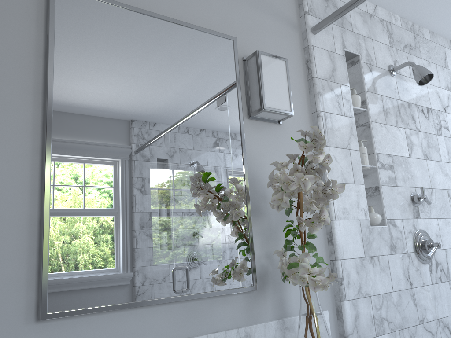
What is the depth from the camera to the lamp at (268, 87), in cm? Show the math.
Opposite edges: (265, 52), (271, 122)
Real size across the view ≈ 28.6 cm
Apparent size = √((271 − 265)² + (122 − 52)²) = 70 px
Focal length ≈ 390 px
Distance = focal length × real size / apparent size = 390 × 28.6 / 70 = 159.3 cm
